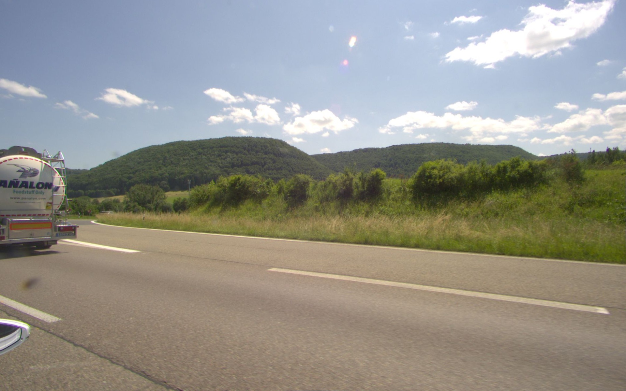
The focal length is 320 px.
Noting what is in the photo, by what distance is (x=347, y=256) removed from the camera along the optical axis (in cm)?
942

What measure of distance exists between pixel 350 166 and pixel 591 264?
2436cm

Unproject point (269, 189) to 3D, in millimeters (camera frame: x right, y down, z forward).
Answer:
(-5267, -1358, 38308)

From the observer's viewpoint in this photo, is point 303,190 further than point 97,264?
Yes

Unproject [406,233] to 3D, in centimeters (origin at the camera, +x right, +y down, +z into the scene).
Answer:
(353, 118, 1211)

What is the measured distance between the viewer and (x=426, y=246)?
1164 centimetres

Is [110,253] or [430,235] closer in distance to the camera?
[110,253]

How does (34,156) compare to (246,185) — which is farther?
(246,185)

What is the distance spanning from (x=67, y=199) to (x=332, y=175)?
2461 centimetres

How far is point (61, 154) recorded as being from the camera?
1128 centimetres

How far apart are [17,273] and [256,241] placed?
790 cm

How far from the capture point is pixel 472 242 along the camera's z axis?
1098 centimetres

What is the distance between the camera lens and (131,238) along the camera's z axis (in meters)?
14.9

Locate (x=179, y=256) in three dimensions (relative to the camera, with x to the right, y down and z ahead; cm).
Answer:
(-402, 158, 962)

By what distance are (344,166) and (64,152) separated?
79.5 feet

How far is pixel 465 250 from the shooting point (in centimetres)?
1078

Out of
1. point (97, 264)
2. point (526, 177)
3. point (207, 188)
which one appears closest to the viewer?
point (97, 264)

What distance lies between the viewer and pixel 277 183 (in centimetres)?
3754

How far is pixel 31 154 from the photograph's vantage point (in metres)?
10.2

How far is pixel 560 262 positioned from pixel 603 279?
7.53 ft

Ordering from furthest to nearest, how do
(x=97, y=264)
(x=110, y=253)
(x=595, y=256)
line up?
(x=110, y=253) > (x=595, y=256) > (x=97, y=264)

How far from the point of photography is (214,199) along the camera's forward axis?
41592 millimetres

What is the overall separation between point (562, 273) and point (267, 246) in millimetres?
8810
